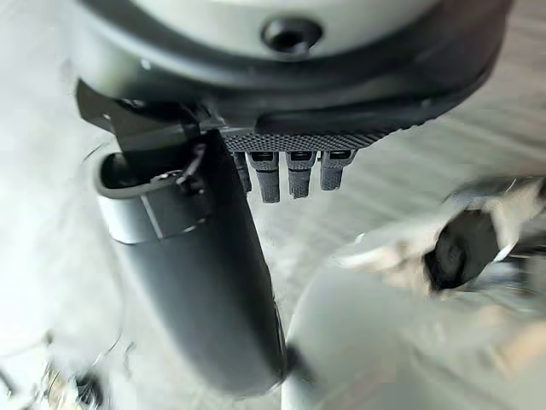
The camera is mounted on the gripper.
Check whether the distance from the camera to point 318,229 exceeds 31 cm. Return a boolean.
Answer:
true
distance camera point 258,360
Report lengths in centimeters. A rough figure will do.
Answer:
approximately 9 cm
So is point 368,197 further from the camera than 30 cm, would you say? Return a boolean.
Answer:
true
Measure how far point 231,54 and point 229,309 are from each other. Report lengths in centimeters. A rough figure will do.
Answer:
approximately 6 cm
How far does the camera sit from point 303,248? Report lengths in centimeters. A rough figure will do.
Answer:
approximately 68 cm
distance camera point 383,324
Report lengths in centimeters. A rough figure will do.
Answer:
approximately 11 cm
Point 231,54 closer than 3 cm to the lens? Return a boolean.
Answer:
false
